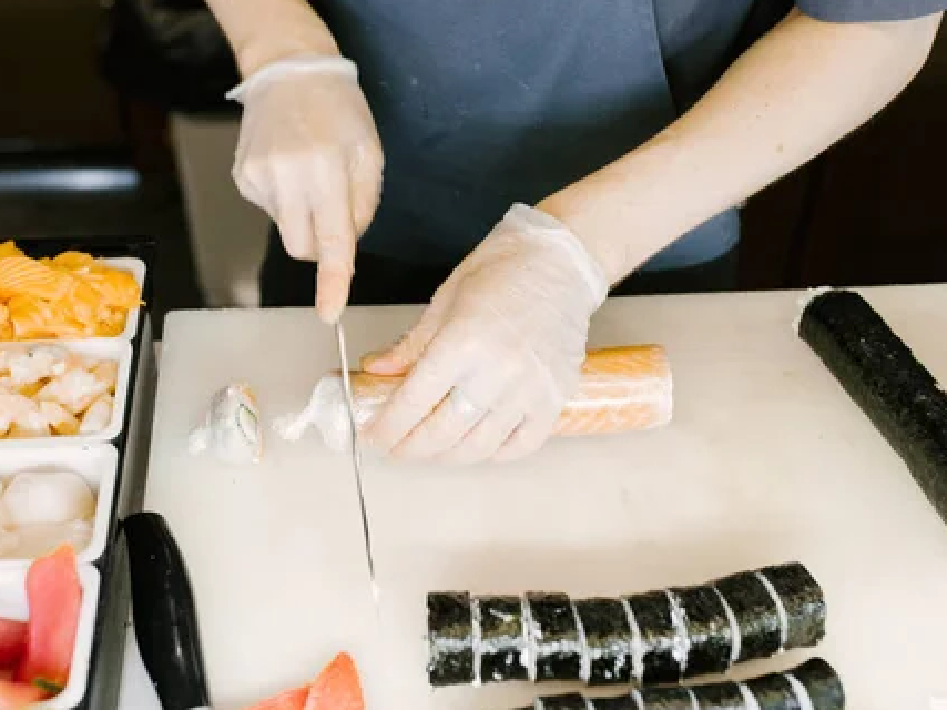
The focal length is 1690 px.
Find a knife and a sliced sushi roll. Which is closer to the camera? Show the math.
Knife: at (355, 458), depth ≈ 85.9 cm
Sliced sushi roll: at (624, 631), depth ≈ 77.7 cm
Comparison: 77.7 < 85.9
Closer to the camera: sliced sushi roll
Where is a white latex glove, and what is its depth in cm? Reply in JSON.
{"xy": [311, 165], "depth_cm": 84.8}
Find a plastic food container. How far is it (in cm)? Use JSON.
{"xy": [116, 262], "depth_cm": 93.7}
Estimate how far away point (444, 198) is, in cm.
98.6
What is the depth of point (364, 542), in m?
0.844
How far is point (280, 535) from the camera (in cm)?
84.9
